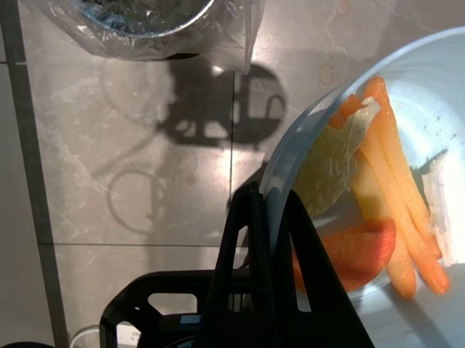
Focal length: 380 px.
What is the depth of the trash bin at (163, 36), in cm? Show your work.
Physical span ≈ 21.9 cm
Edge pixels: (70, 36), (256, 36)
Span in the image = 256 − 70 = 186 px
Depth = focal length × physical span / span in the image = 380 × 21.9 / 186 = 44.7 cm
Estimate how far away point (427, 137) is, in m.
0.198
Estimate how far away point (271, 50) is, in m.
0.672
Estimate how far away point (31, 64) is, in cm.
66.3
